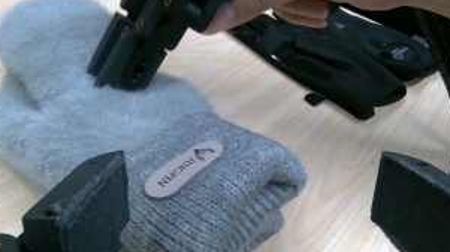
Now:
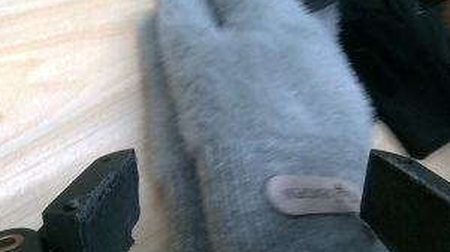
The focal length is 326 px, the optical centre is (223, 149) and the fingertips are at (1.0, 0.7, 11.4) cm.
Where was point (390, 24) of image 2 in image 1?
[317, 38]
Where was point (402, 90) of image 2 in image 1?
[337, 74]
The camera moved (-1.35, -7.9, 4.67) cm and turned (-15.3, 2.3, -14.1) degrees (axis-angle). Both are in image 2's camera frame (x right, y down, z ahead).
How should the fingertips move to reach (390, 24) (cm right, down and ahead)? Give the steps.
In image 1: (317, 38)
Lens distortion: small
Corrected for the turn = (317, 38) rotated by (15.3, -2.3, 14.1) degrees = (352, -39)
Parallax in y = -39 - 24 = -63 px
Pixels from centre = -39 - 149 = -188 px
Depth = (focal length * move down - pixels from centre * move ahead) / parallax = (326 * (-7.9) - (-188) * 4.67) / (-63) = (-2575.4 - (-877.96)) / (-63) = -1697.44 / (-63) = 26.9 cm
Right of the camera: about 13.9 cm
Down from the camera: about -10.5 cm
Offset = (right, down, depth) - fingertips = (13.9, -10.5, 26.9) - (1.0, 0.7, 11.4) = (12.9, -11.2, 15.5) cm
Would the fingertips close on that exact spot? no
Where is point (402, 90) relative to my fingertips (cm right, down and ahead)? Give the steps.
In image 1: (337, 74)
Lens distortion: small
Corrected for the turn = (337, 74) rotated by (15.3, -2.3, 14.1) degrees = (359, 9)
Parallax in y = 9 - 90 = -81 px
Pixels from centre = 9 - 149 = -140 px
Depth = (focal length * move down - pixels from centre * move ahead) / parallax = (326 * (-7.9) - (-140) * 4.67) / (-81) = (-2575.4 - (-653.8)) / (-81) = -1921.6 / (-81) = 23.7 cm
Right of the camera: about 13.1 cm
Down from the camera: about -4.4 cm
Offset = (right, down, depth) - fingertips = (13.1, -4.4, 23.7) - (1.0, 0.7, 11.4) = (12.1, -5.1, 12.3) cm
Would the fingertips close on that exact spot? no
